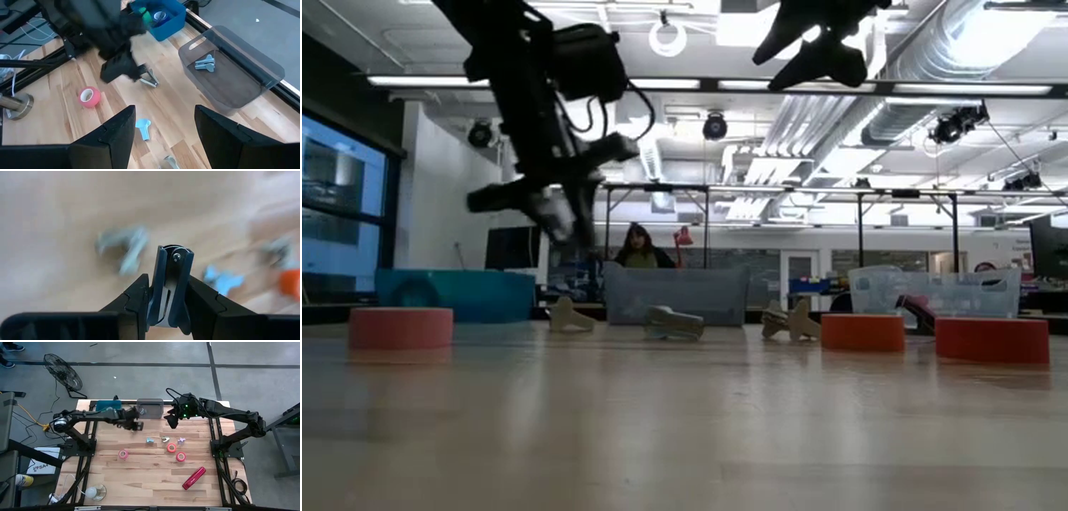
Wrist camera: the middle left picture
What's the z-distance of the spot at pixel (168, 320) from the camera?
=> Roughly 9.4 centimeters.
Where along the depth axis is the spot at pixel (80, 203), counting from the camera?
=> Roughly 16.1 centimeters.
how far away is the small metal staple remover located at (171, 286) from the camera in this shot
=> Roughly 8.8 centimeters.
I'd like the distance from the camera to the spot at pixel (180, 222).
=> Roughly 19.6 centimeters.
